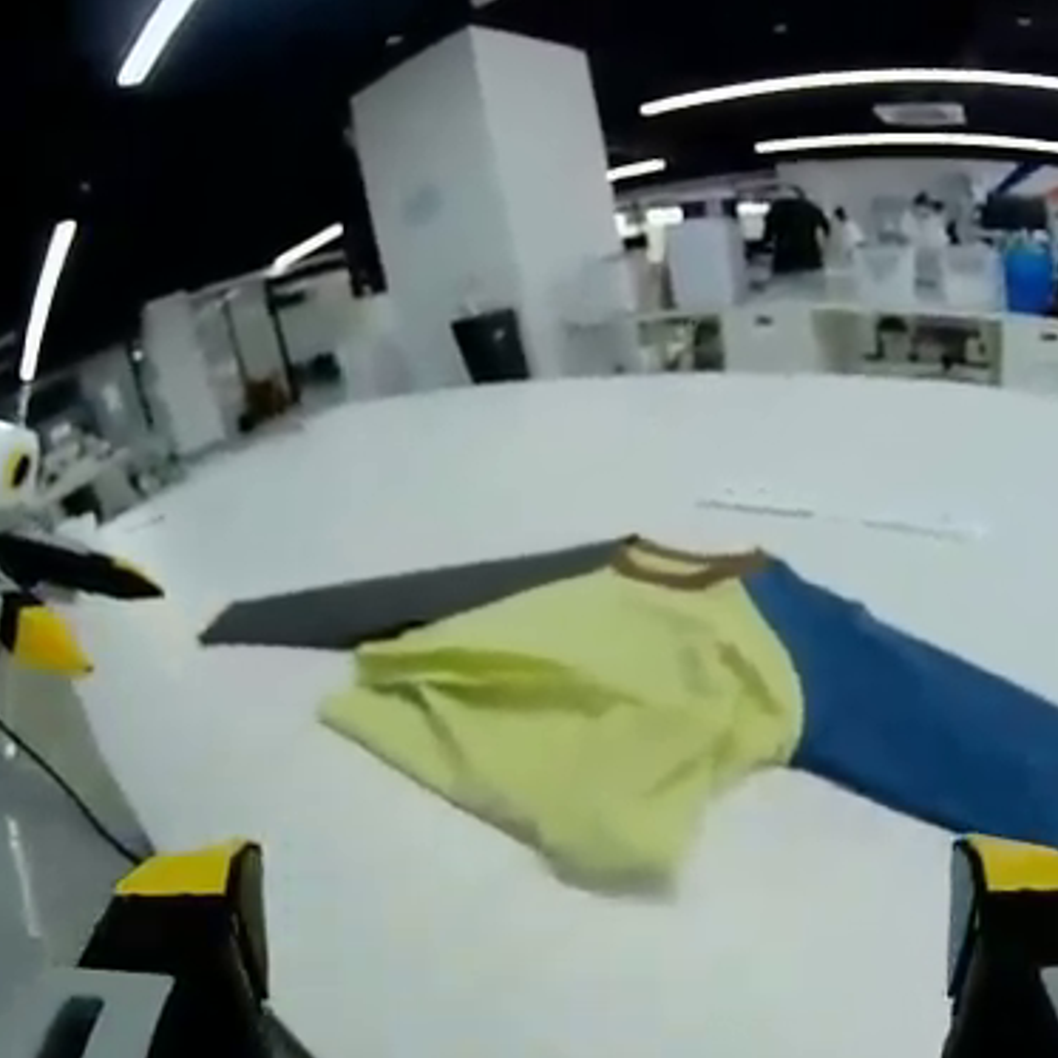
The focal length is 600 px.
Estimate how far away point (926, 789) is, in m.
0.264
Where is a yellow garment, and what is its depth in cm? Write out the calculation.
Position in the image: (580, 710)
Edge pixels: (437, 790), (788, 658)
Size in the image = √((788 − 437)² + (790 − 658)²) = 375 px
Physical size ≈ 23.2 cm
Distance = focal length × physical size / size in the image = 600 × 23.2 / 375 = 37.1 cm
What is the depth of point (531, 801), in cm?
31.4
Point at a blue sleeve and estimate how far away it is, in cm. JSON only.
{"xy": [914, 727], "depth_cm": 30.3}
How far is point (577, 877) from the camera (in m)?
0.268
